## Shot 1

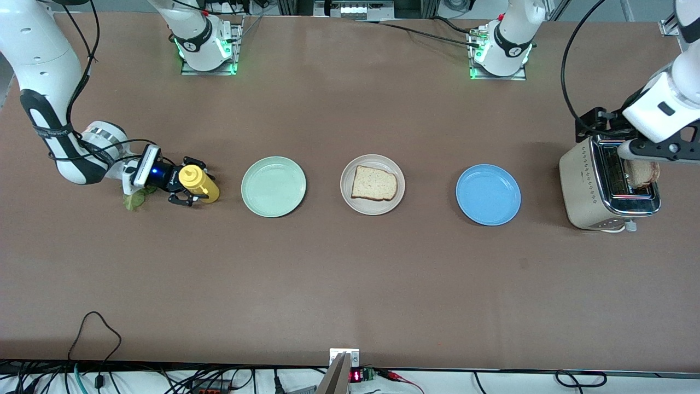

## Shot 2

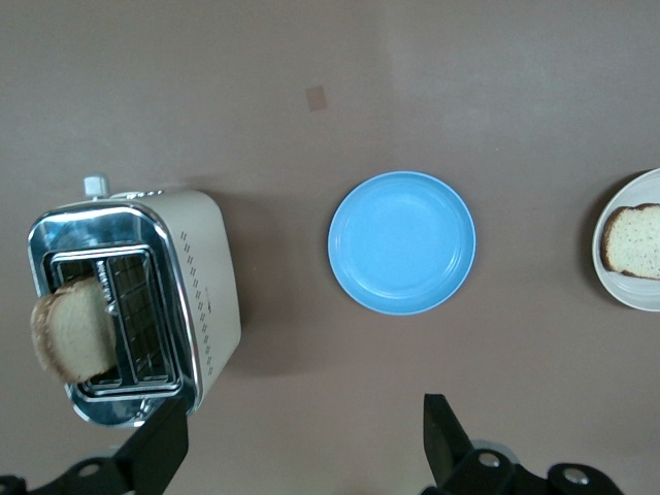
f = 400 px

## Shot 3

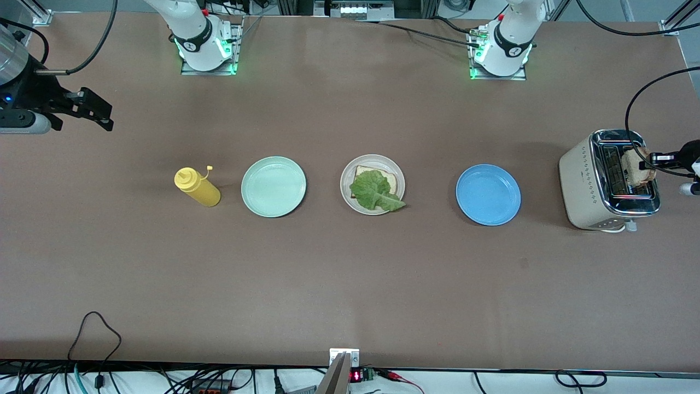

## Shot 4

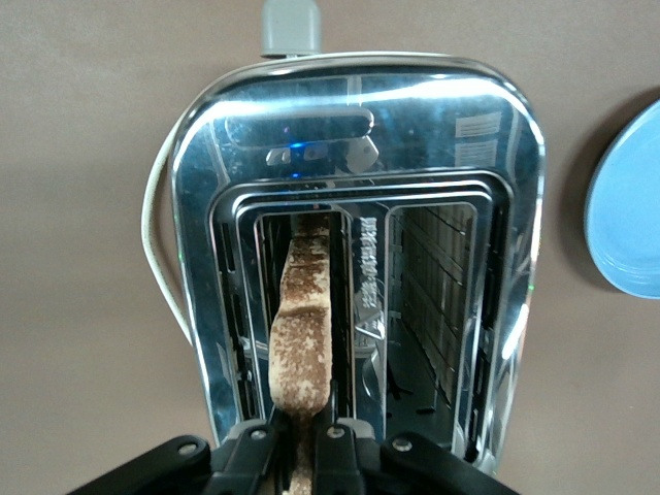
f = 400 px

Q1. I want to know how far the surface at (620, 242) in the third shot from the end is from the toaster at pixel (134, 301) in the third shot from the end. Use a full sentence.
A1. The segment joining the surface at (620, 242) in the third shot from the end and the toaster at pixel (134, 301) in the third shot from the end has a length of 61.6 cm.

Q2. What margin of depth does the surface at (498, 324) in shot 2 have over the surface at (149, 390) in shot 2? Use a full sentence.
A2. Along the optical axis, the surface at (498, 324) in shot 2 lies beyond the surface at (149, 390) in shot 2 by 15.6 cm.

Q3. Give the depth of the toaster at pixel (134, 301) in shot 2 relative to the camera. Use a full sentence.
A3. The toaster at pixel (134, 301) in shot 2 lies at roughly 43.7 cm from the camera.

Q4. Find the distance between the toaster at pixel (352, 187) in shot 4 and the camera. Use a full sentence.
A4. Looking through the camera, the toaster at pixel (352, 187) in shot 4 is about 15.2 cm away.

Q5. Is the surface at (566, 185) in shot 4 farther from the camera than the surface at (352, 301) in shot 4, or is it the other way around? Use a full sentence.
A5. Given the surface at (566, 185) in shot 4 and the surface at (352, 301) in shot 4, the farther one from the lens is the surface at (566, 185) in shot 4.

